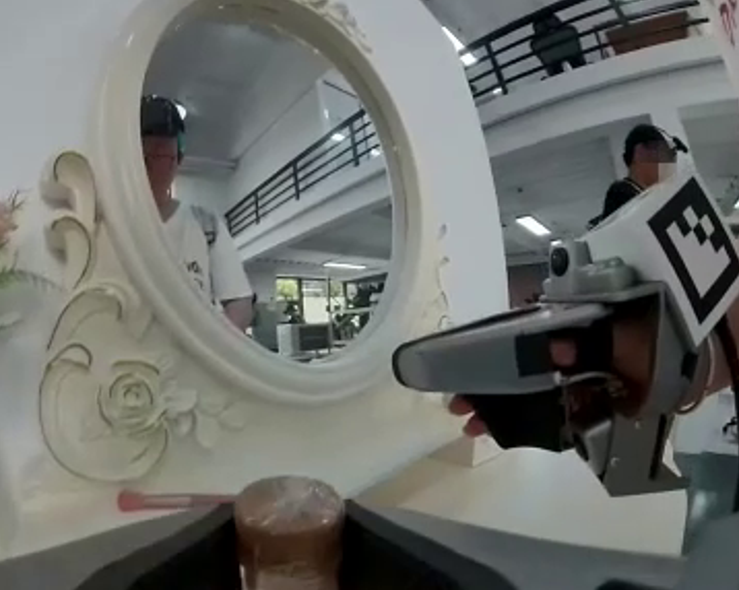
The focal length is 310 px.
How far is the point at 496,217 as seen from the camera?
1047 millimetres

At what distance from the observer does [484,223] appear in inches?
36.01

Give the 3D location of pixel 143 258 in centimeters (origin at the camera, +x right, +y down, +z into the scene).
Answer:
(-19.6, -4.0, 23.2)

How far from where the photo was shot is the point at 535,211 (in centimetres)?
458.5

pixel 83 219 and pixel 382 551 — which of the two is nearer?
pixel 382 551

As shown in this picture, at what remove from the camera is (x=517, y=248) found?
490.4cm

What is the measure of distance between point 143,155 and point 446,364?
12.53 inches

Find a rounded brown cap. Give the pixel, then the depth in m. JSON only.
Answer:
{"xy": [294, 527], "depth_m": 0.070}

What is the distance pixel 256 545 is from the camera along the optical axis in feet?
0.220

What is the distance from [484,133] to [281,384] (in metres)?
3.504

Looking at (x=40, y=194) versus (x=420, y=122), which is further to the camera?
(x=420, y=122)

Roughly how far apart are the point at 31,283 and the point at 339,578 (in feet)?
0.979

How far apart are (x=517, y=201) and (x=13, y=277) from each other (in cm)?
499.7

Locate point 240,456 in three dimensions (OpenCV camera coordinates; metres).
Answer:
(-0.134, 0.175, 0.286)

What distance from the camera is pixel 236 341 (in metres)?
0.292

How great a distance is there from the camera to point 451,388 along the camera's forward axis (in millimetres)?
159

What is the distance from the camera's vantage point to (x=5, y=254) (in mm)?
145
